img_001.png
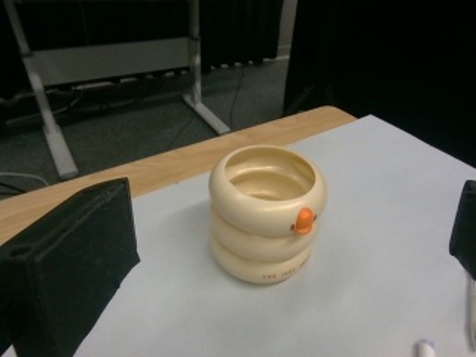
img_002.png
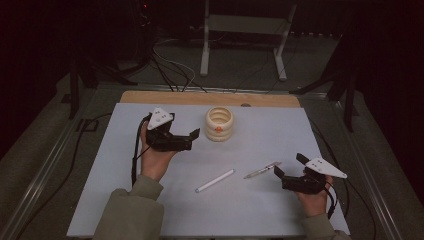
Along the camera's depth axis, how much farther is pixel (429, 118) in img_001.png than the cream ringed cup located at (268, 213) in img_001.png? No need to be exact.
Depth difference is 0.68m.
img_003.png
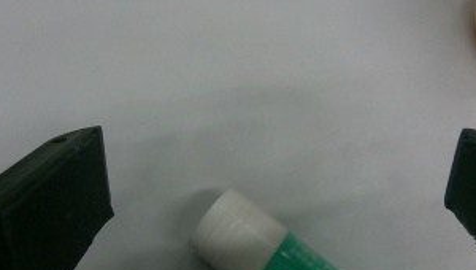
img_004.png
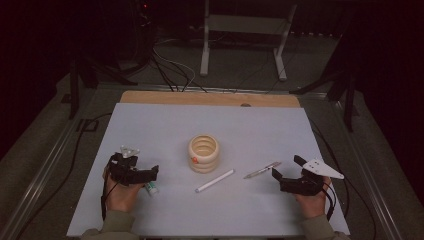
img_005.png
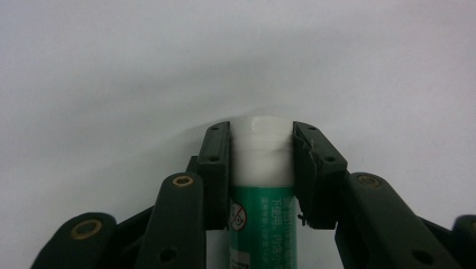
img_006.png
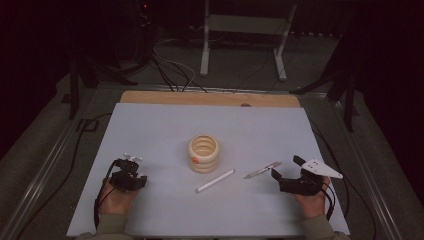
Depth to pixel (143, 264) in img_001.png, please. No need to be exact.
Its depth is about 0.32m.
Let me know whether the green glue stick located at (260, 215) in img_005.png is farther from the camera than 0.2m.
no
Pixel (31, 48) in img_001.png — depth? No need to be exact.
Maybe 1.51m.
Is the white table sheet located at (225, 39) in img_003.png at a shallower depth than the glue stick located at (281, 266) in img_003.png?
no
